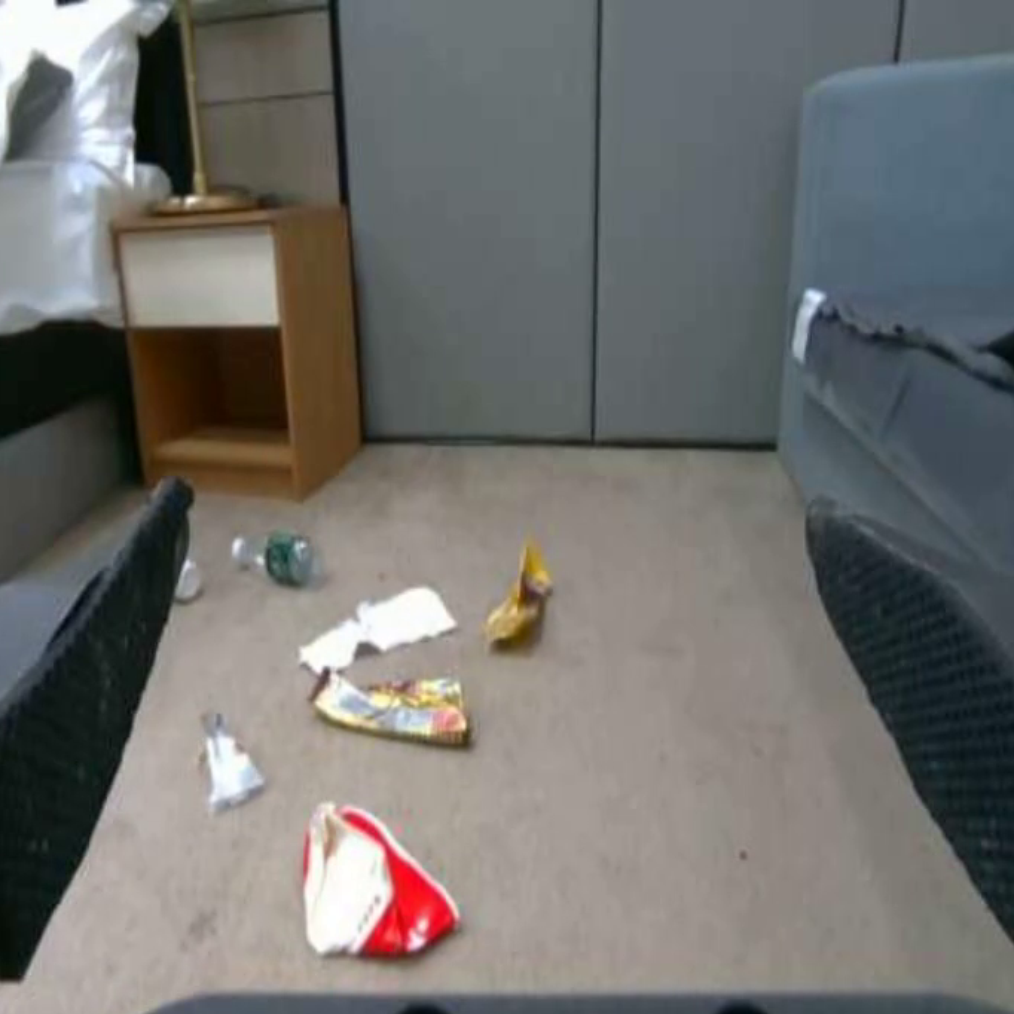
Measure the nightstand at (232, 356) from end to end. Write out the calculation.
Real size ≈ 46.1 cm
Edges: (131, 363), (355, 349)
Apparent size = √((355 − 131)² + (363 − 349)²) = 224 px
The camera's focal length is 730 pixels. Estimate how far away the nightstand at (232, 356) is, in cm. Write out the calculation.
Distance from the camera = focal length × real size ÷ apparent size = 730 × 46.1 ÷ 224 = 150.2 cm
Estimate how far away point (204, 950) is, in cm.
60.1
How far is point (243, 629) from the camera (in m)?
1.048
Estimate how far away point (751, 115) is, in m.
1.433
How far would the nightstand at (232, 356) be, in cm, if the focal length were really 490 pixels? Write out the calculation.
Distance from the camera = focal length × real size ÷ apparent size = 490 × 46.1 ÷ 224 = 100.8 cm
